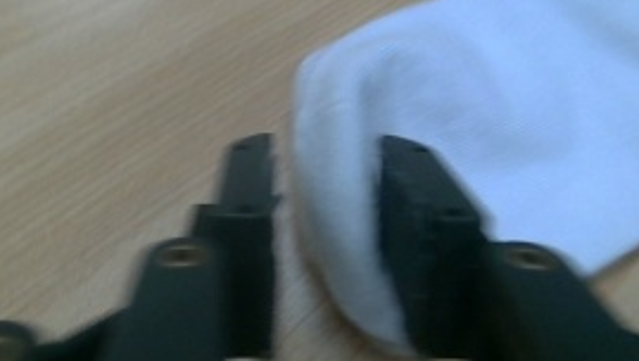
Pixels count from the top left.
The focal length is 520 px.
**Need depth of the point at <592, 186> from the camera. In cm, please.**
12.3 cm

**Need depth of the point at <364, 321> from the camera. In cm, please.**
10.9 cm

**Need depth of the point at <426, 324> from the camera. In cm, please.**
8.3 cm

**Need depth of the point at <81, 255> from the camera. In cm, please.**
12.1 cm

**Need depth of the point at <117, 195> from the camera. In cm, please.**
12.8 cm

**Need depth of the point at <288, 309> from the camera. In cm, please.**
11.8 cm

